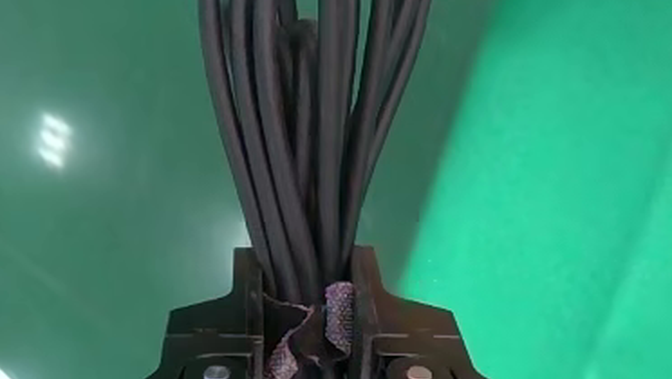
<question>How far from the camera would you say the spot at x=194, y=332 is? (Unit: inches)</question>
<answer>5.3 inches.</answer>
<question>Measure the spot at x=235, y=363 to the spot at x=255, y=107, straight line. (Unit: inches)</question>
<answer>2.0 inches.</answer>
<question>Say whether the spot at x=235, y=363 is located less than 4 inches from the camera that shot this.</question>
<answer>No.</answer>
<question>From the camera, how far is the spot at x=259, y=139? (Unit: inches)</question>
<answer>5.8 inches.</answer>
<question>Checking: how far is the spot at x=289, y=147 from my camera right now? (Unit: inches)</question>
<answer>5.9 inches.</answer>
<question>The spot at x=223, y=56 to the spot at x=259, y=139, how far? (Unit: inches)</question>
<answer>0.7 inches.</answer>
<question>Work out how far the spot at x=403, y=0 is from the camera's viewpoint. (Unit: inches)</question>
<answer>5.8 inches.</answer>
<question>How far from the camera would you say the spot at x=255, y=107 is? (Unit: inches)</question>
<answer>5.8 inches.</answer>
